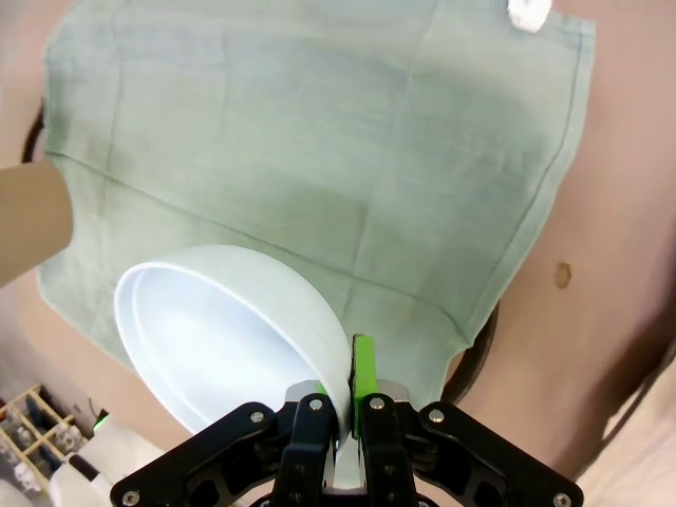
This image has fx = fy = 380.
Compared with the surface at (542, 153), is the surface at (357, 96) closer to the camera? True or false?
False.
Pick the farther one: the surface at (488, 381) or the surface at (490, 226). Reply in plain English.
As for the surface at (488, 381) and the surface at (490, 226), the farther away is the surface at (488, 381).
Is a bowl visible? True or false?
True.
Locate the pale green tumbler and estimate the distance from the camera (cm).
I don't see any pale green tumbler in this image.
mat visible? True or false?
True.
